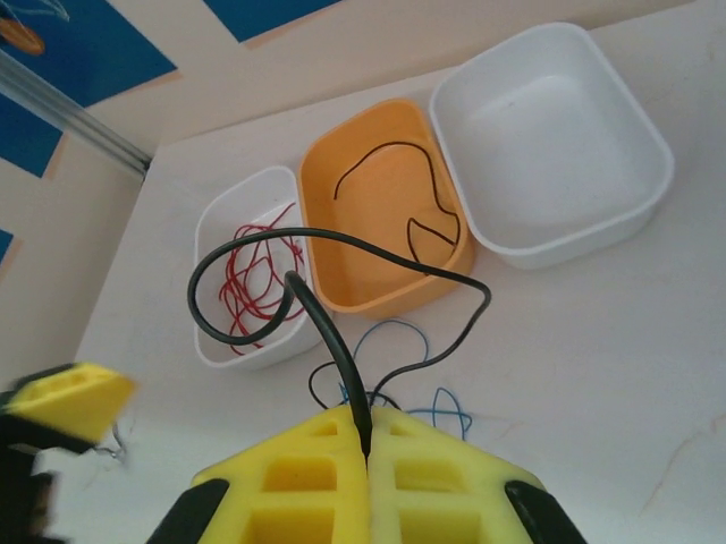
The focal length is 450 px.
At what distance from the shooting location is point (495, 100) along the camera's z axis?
0.508m

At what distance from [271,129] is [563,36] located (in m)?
0.437

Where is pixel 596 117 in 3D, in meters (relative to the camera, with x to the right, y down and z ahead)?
(0.237, -0.156, 0.445)

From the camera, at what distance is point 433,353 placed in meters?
0.436

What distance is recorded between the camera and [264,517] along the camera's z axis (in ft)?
0.194

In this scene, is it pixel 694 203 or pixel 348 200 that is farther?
pixel 348 200

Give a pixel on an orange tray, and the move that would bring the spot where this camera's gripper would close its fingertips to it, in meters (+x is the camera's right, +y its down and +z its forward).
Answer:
(387, 108), offset (0.030, -0.224, 0.422)

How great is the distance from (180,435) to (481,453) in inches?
22.16

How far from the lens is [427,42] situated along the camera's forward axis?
1.852 feet

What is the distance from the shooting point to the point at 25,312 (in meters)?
0.721

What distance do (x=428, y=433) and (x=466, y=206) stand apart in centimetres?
34.9

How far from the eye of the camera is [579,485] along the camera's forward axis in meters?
0.338

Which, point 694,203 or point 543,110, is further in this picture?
point 543,110

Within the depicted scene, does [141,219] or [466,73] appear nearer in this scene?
[466,73]

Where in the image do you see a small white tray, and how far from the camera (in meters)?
(210, 227), 0.602 meters

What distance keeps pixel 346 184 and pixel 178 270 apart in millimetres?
303

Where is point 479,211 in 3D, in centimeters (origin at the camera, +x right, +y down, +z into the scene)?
(12.0, -6.1, 45.1)

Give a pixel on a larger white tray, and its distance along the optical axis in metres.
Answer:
(545, 136), 0.469 metres

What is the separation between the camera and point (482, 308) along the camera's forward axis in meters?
0.429

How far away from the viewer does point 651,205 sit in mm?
333
